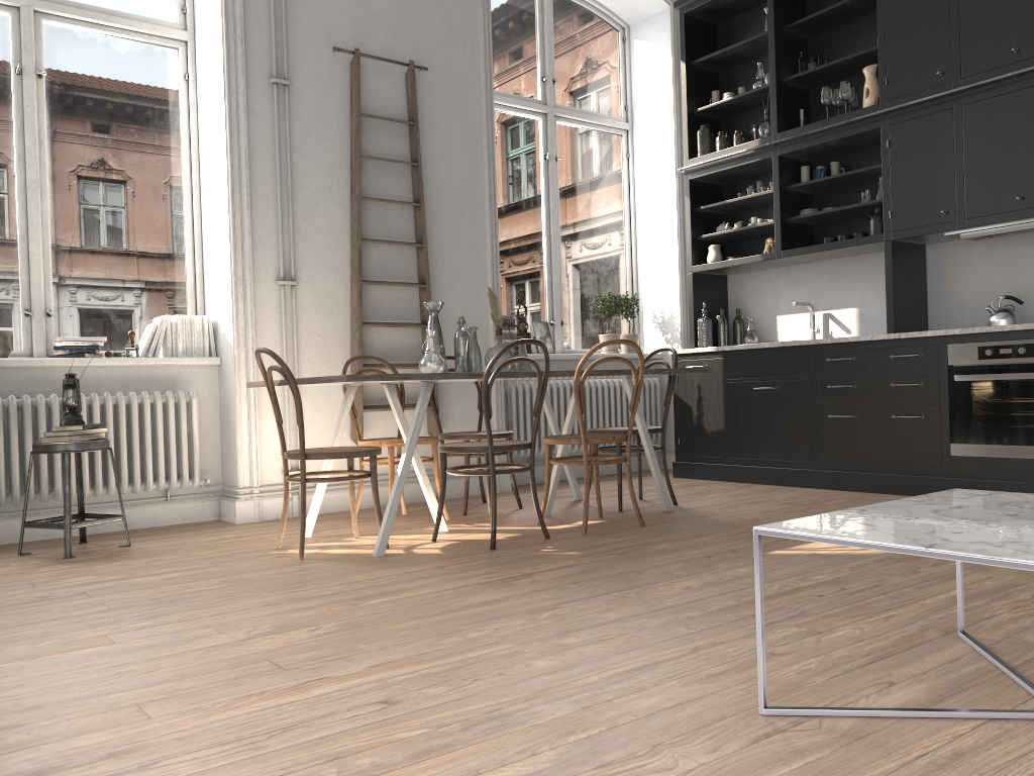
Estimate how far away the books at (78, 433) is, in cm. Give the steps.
Edges: (43, 434), (106, 433)
Real span ≈ 30.6 cm
Span in the image = √((106 - 43)² + (434 - 433)²) = 63 px
Focal length ≈ 900 px
Distance from the camera = focal length · real span / span in the image = 900 · 30.6 / 63 = 437.1 cm
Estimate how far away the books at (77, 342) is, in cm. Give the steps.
Edges: (54, 343), (105, 342)
Real span ≈ 27.7 cm
Span in the image = √((105 - 54)² + (343 - 342)²) = 51 px
Distance from the camera = focal length · real span / span in the image = 900 · 27.7 / 51 = 488.8 cm
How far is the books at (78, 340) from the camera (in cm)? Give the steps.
Edges: (55, 340), (107, 340)
Real span ≈ 28.0 cm
Span in the image = 107 - 55 = 52 px
Distance from the camera = focal length · real span / span in the image = 900 · 28.0 / 52 = 484.6 cm
